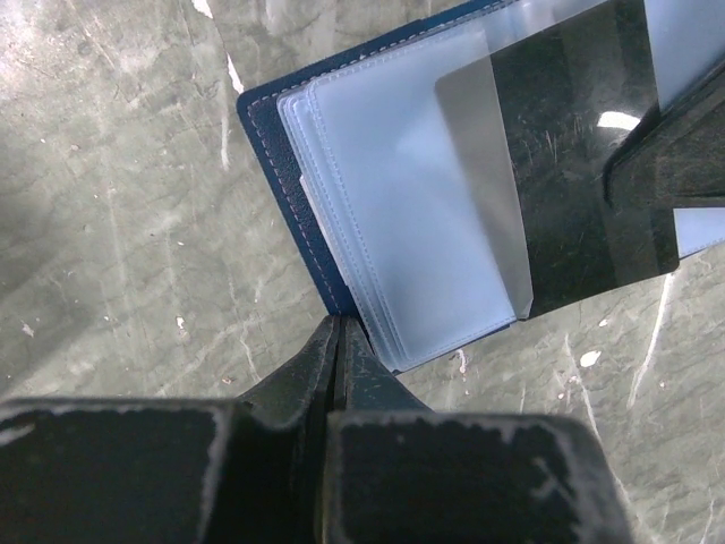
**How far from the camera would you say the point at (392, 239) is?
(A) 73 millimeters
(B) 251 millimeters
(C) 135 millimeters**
(C) 135 millimeters

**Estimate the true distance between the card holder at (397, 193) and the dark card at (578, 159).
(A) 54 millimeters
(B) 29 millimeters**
(A) 54 millimeters

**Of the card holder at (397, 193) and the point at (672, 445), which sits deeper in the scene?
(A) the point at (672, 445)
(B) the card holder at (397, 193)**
(A) the point at (672, 445)

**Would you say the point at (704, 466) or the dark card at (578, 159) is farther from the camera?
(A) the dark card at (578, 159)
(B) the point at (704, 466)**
(B) the point at (704, 466)

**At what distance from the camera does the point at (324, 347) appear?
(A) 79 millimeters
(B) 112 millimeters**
(B) 112 millimeters

